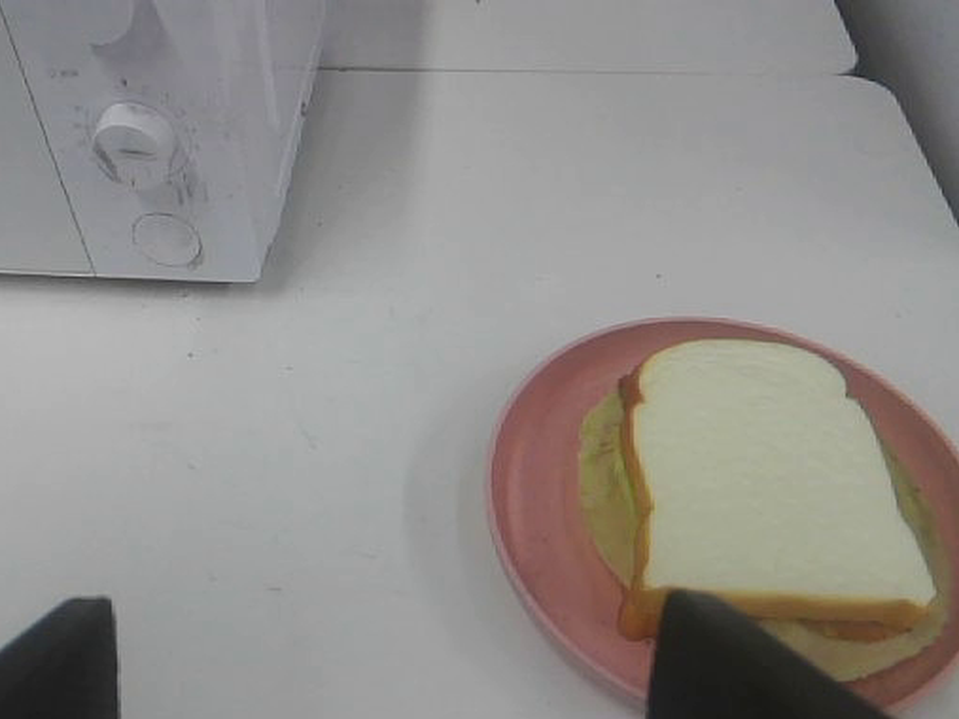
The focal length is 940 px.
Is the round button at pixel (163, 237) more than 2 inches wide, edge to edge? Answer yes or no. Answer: No.
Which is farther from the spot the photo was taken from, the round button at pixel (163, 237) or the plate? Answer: round button
